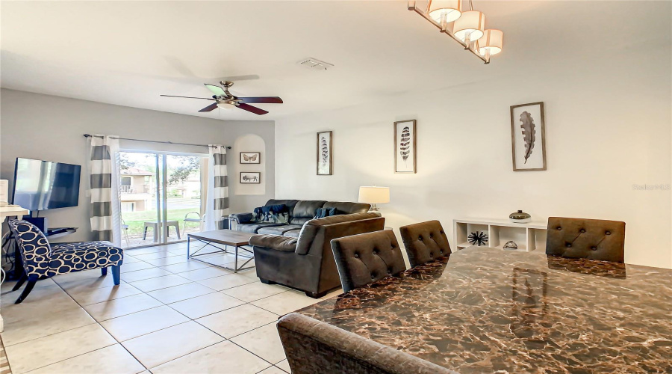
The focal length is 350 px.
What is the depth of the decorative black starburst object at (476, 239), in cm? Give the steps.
Edges: (467, 238), (488, 238)
Physical size ≈ 25.9 cm
Size in pixels = 488 - 467 = 21 px
Distance from the camera = focal length · physical size / size in pixels = 350 · 25.9 / 21 = 431.7 cm
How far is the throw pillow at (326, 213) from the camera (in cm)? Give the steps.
Edges: (314, 216), (337, 211)
Physical size ≈ 39.0 cm
Size in pixels = √((337 - 314)² + (216 - 211)²) = 24 px
Distance from the camera = focal length · physical size / size in pixels = 350 · 39.0 / 24 = 568.8 cm
